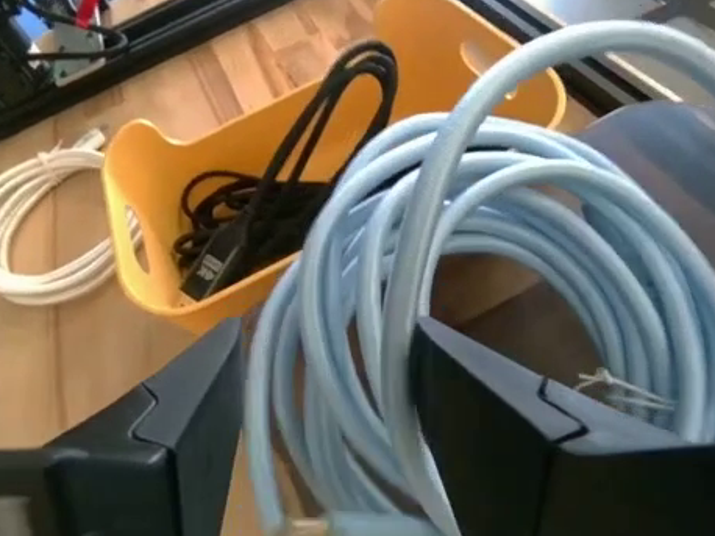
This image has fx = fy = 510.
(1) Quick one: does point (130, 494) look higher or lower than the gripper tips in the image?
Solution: Lower.
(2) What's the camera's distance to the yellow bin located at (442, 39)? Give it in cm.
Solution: 28.5 cm.
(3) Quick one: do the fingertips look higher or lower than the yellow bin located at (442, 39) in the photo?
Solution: Lower.
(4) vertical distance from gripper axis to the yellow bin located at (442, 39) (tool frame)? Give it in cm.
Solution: 7.1 cm up.
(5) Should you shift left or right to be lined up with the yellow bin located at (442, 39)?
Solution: Right.
